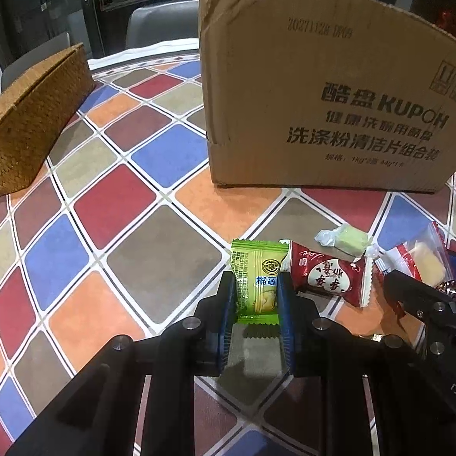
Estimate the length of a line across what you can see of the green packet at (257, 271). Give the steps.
True size: about 4.3 cm
Endpoints: (254, 323), (260, 240)
Size in pixels = sqrt((260 - 254)^2 + (323 - 240)^2) = 83 px
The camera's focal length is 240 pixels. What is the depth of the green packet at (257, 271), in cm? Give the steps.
Depth = focal length * true size / size in pixels = 240 * 4.3 / 83 = 12.4 cm
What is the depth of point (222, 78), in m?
0.109
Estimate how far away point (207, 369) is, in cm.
6.4
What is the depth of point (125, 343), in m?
0.062
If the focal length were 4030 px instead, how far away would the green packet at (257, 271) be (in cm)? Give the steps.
Depth = focal length * true size / size in pixels = 4030 * 4.3 / 83 = 208.8 cm
